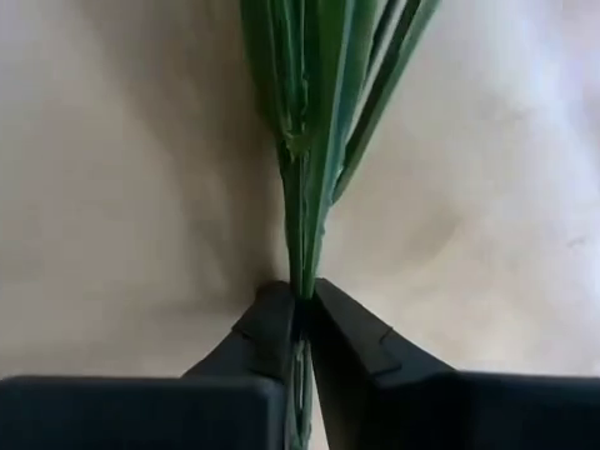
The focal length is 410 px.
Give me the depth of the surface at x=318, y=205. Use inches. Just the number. 3.6
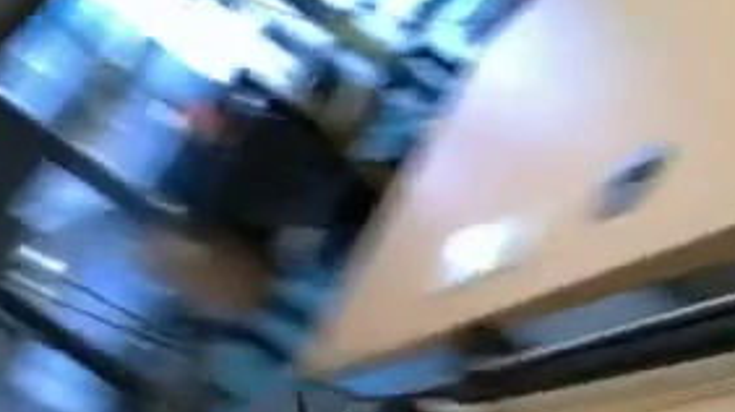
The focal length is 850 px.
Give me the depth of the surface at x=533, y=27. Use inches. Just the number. 54.7
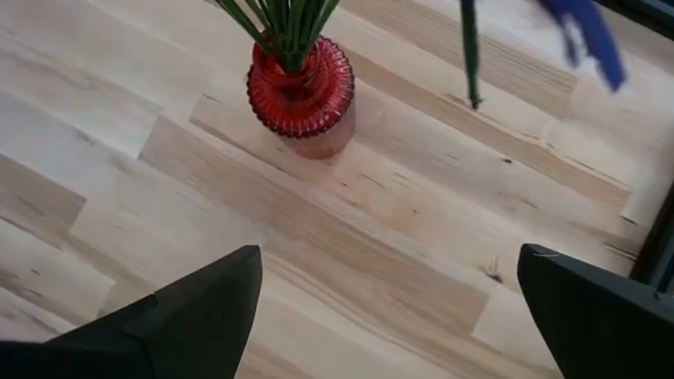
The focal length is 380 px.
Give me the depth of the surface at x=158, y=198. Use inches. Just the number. 11.7
